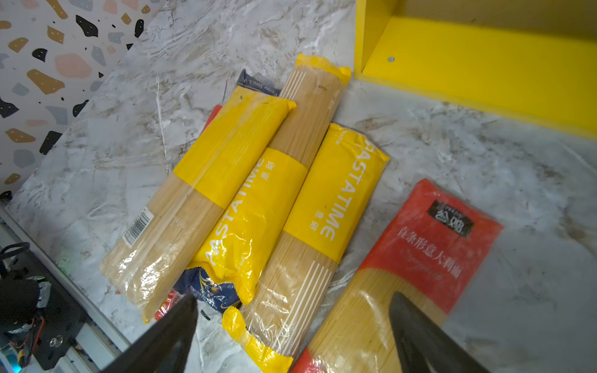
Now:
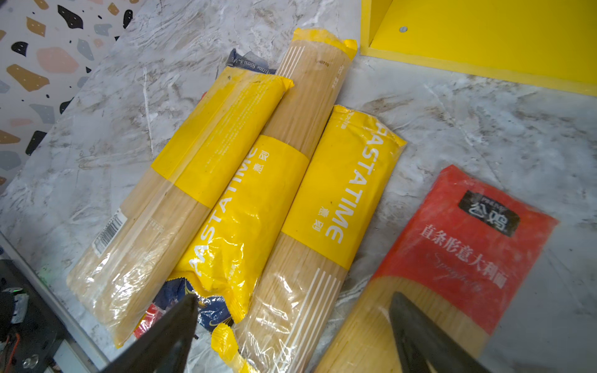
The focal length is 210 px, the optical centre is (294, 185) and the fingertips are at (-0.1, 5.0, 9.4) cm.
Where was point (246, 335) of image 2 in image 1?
[253, 315]
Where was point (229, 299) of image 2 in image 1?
[238, 285]
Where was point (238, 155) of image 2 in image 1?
[248, 165]
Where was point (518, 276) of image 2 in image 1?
[470, 269]
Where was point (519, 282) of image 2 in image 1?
[471, 273]
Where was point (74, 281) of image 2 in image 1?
[107, 267]
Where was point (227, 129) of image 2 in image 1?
[240, 143]
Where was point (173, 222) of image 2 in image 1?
[193, 220]
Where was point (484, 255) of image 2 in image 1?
[444, 251]
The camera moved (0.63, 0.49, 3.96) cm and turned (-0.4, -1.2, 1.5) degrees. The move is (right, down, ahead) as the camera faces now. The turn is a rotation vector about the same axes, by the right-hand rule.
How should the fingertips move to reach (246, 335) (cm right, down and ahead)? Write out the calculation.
In image 1: (253, 315)
Lens distortion: small
Without the rotation = (253, 315) rotated by (0.4, 1.2, -1.5) degrees = (261, 313)
Shift in y = 313 - 335 = -22 px
Pixels from centre = 313 - 185 = 128 px
Depth = (focal length × move down - pixels from centre × move ahead) / shift = (210 × 0.49 - 128 × 3.96) / (-22) = (102.9 - 506.88) / (-22) = -403.98 / (-22) = 18.4 cm
Right of the camera ≈ -4.2 cm
Down from the camera ≈ 12.4 cm
Offset = (right, down, depth) - fingertips = (-4.2, 12.4, 18.4) - (-0.1, 5.0, 9.4) = (-4.1, 7.4, 9.0) cm
Between the fingers? no
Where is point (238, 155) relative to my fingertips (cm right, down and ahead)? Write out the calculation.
In image 1: (248, 165)
Lens distortion: small
Without the rotation = (248, 165) rotated by (0.4, 1.2, -1.5) degrees = (252, 165)
Shift in x = 252 - 238 = 14 px
Pixels from centre = 252 - 294 = -42 px
Depth = (focal length × move right - pixels from centre × move ahead) / shift = (210 × 0.63 - (-42) × 3.96) / 14 = (132.3 - (-166.32)) / 14 = 298.62 / 14 = 21.3 cm
Right of the camera ≈ -5.6 cm
Down from the camera ≈ -2.8 cm
Offset = (right, down, depth) - fingertips = (-5.6, -2.8, 21.3) - (-0.1, 5.0, 9.4) = (-5.5, -7.8, 11.9) cm
Between the fingers? no
